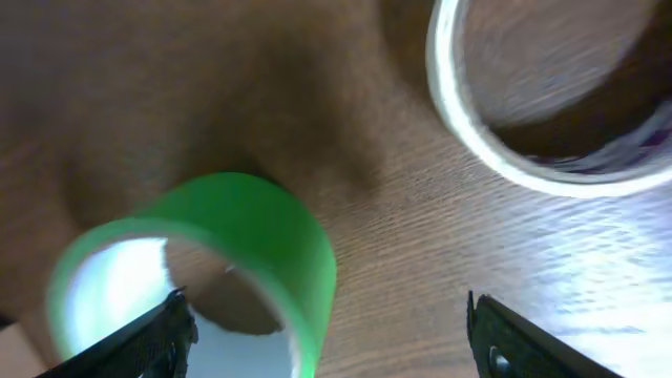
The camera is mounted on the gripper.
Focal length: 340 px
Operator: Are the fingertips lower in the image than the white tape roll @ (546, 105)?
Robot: yes
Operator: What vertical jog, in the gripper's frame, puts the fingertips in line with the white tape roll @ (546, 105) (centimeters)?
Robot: up: 5 cm
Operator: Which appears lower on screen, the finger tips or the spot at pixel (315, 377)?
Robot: the spot at pixel (315, 377)
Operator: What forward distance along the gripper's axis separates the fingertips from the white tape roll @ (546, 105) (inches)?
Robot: 2 in
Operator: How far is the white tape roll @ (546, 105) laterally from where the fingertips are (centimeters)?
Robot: right: 7 cm
